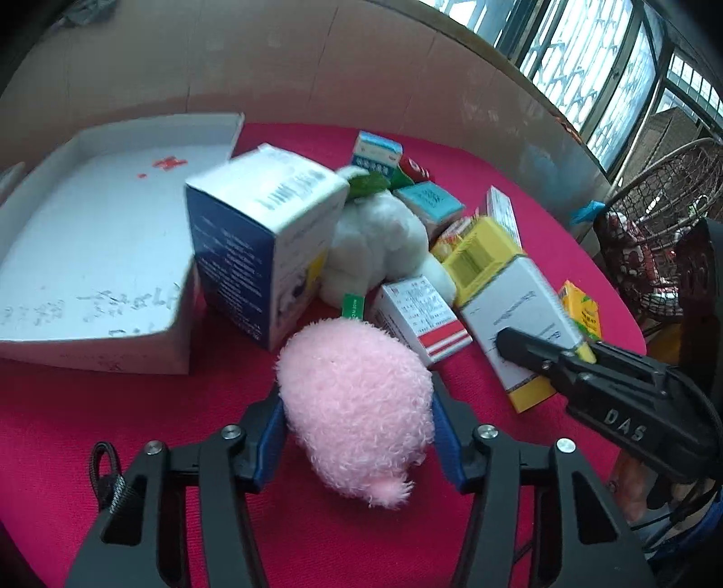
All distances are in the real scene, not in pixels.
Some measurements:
<question>What's the as-the-crow-flies distance from the spot at pixel (220,325) to the spot at pixel (141,253)? Reply in plain English.</question>
<answer>Just about 0.087m.</answer>
<question>Compute the depth of the spot at pixel (225,453) in camera coordinates. Reply in plain English.</question>
<answer>It's about 0.064m away.</answer>
<question>Say the depth of the spot at pixel (164,325). Reply in plain English.</question>
<answer>The spot at pixel (164,325) sits about 0.087m away.</answer>
